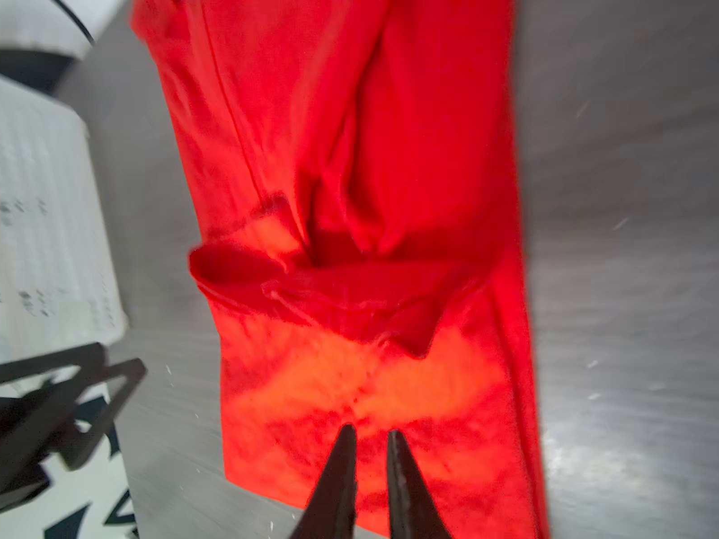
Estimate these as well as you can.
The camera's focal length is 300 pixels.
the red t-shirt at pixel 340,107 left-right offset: Left: 16 mm.
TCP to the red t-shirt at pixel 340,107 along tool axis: 126 mm.
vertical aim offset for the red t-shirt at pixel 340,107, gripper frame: Up: 88 mm.
